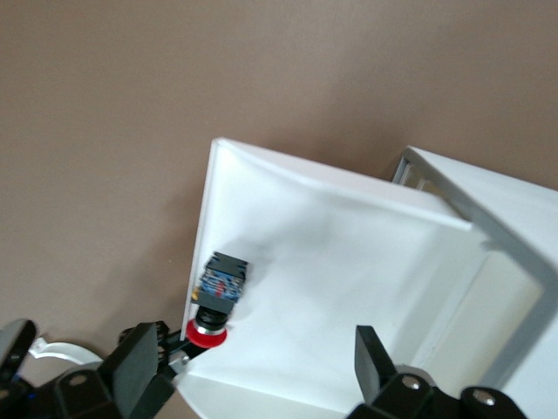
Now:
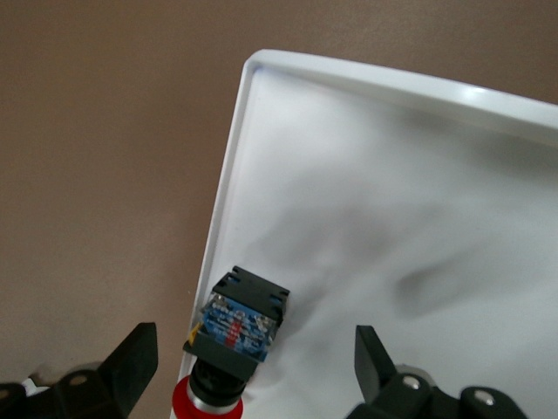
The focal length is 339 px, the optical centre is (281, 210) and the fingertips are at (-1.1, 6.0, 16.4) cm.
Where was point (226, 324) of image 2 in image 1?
[215, 284]
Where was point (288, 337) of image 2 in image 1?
[251, 287]
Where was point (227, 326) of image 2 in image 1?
[215, 285]
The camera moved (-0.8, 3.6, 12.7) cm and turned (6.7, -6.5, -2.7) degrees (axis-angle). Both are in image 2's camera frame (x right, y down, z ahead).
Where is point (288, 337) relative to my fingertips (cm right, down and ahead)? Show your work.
Match in image 1: (251, 287)
Lens distortion: small
Without the rotation = (251, 287) rotated by (-6.7, 6.5, 2.7) degrees = (285, 329)
Shift in y = 329 - 337 = -8 px, too small to triangulate
Depth by eye ≈ 21.3 cm
Right of the camera = (x - centre x) * depth / focal length = (288 - 281) * 21.3 / 339 = 0.4 cm
Down from the camera = (y - centre y) * depth / focal length = (337 - 210) * 21.3 / 339 = 8.0 cm
Offset = (right, down, depth) - fingertips = (0.4, 8.0, 21.3) - (-1.1, 6.0, 16.4) = (1.5, 2.0, 4.9) cm
Between the fingers? no
